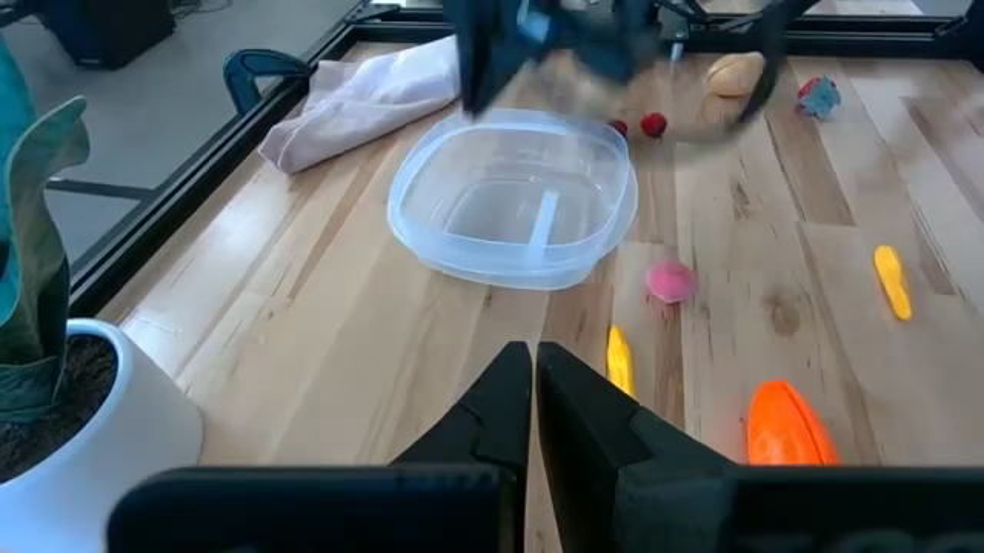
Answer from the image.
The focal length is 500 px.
I want to add a text label beside the pink ball on its side facing the gripper. Should it go to the right or left of the pink ball? Answer: left
If this photo were cropped to just its left half, would most of the pink ball survive the crop? Answer: no
